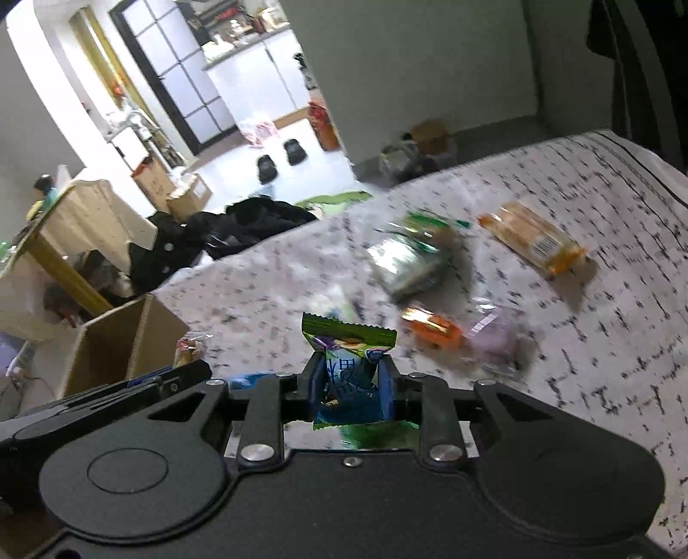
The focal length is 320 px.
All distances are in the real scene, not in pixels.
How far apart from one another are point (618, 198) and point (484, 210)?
167 millimetres

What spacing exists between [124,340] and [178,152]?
3.00 m

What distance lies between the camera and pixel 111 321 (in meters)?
0.33

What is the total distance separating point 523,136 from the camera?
1155 millimetres

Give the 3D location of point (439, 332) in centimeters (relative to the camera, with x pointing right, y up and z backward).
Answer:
(6.8, -3.9, -24.6)

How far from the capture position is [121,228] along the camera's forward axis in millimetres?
939

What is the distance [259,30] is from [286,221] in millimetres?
1888

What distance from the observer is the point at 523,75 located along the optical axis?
1026 millimetres

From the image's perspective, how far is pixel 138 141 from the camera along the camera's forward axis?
7.079 feet

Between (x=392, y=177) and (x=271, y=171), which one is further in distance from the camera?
(x=271, y=171)

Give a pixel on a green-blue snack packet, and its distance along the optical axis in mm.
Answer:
(348, 366), 127 mm

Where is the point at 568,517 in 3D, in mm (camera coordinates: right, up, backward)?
(35, -38, -32)

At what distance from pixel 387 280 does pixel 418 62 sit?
3.701 feet

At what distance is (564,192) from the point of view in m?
0.30

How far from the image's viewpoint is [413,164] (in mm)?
1137

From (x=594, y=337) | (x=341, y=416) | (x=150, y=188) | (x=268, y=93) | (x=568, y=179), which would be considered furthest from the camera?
(x=268, y=93)

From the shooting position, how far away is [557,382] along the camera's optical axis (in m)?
0.20

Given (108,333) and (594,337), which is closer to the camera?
(594,337)
